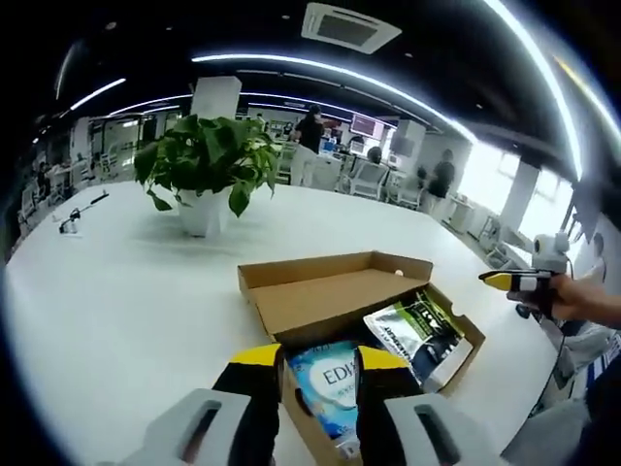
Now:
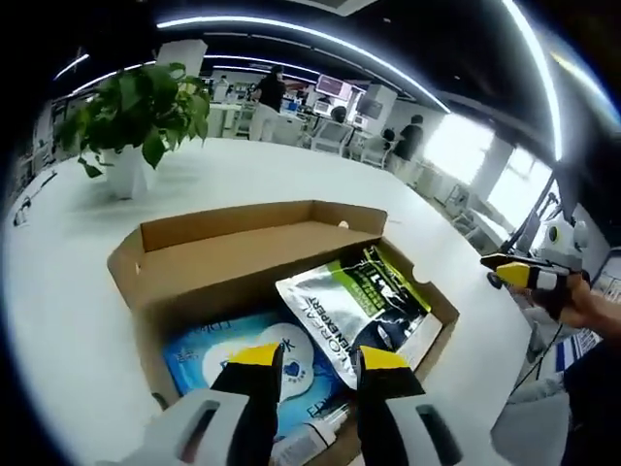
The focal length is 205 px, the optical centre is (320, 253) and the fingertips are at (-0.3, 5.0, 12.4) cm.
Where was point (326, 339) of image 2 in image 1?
[397, 354]
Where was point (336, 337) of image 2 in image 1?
[403, 353]
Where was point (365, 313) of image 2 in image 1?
[420, 337]
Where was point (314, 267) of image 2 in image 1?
[385, 306]
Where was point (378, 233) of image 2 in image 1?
[426, 280]
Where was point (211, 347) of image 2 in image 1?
[314, 362]
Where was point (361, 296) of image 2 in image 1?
[417, 326]
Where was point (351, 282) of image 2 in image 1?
[410, 316]
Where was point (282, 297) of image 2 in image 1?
[368, 327]
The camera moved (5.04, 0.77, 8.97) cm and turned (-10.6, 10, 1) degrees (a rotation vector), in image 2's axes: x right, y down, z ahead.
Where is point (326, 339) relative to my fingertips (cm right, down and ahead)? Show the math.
Match in image 1: (397, 354)
Lens distortion: too large to triangulate
Depth by eye ~ 16.0 cm
Right of the camera ~ 0.5 cm
Down from the camera ~ 7.2 cm
From the fingertips = (right, down, depth) - fingertips = (0.5, 7.2, 16.0) - (-0.3, 5.0, 12.4) = (0.8, 2.2, 3.6) cm
Between the fingers? no
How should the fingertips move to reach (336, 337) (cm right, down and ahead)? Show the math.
Match in image 1: (403, 353)
Lens distortion: too large to triangulate
Depth by eye ~ 16.5 cm
Right of the camera ~ 1.4 cm
Down from the camera ~ 7.3 cm
From the fingertips = (right, down, depth) - fingertips = (1.4, 7.3, 16.5) - (-0.3, 5.0, 12.4) = (1.7, 2.3, 4.1) cm
Between the fingers? no
